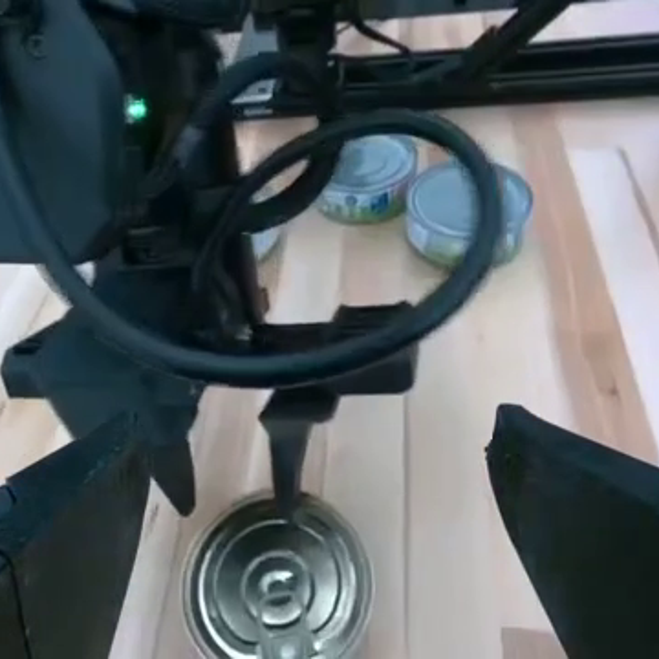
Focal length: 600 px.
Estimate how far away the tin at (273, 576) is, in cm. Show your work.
Actual span ≈ 8.6 cm
Endpoints: (183, 576), (370, 576)
Span in pixels = 370 − 183 = 187 px
Distance = focal length × actual span ÷ span in pixels = 600 × 8.6 ÷ 187 = 27.6 cm
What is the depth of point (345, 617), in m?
0.259
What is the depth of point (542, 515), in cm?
8.7
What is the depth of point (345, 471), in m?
0.339
